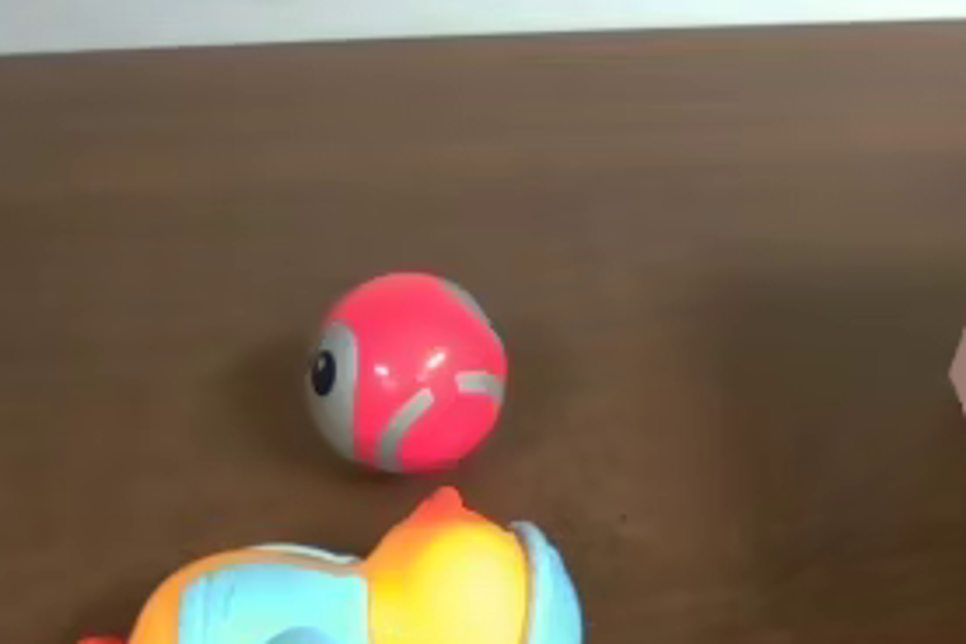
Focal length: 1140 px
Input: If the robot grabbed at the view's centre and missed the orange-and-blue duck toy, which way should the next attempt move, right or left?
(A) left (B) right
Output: A
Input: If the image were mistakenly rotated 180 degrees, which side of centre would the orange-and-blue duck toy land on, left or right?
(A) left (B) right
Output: B
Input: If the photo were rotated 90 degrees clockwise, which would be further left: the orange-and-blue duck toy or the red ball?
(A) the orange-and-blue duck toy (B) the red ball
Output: A
